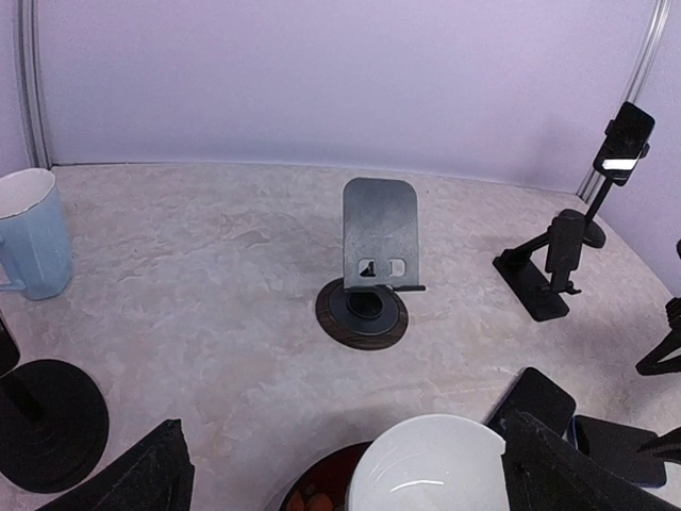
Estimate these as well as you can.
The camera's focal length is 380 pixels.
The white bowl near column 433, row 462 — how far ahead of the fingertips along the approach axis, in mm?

73

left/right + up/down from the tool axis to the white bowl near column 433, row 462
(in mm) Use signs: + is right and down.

60, 131

